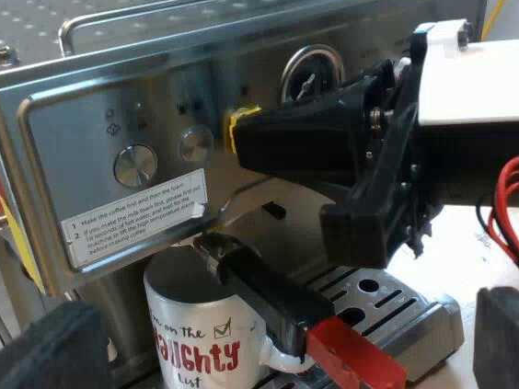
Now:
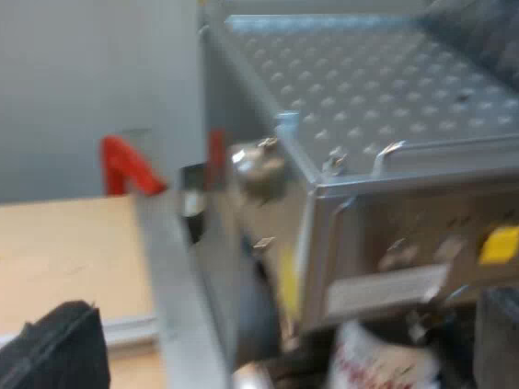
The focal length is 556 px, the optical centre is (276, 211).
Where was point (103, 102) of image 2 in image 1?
out of view
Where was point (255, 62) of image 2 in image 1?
out of view
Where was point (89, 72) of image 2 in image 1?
out of view
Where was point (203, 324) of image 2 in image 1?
hidden
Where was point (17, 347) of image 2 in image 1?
on the gripper
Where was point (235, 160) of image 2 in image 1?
out of view
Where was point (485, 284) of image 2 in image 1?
[257, 186]
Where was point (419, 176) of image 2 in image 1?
[111, 49]
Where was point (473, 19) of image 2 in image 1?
out of view
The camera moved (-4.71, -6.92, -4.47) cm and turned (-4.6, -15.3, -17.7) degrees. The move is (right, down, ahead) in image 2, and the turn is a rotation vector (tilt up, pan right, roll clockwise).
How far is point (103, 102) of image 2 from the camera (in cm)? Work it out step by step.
Match in image 1: out of view, so can't triangulate
Depth by eye ~ 83.1 cm
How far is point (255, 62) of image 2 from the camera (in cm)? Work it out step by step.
Match in image 1: out of view, so can't triangulate
Depth by eye ~ 35.5 cm
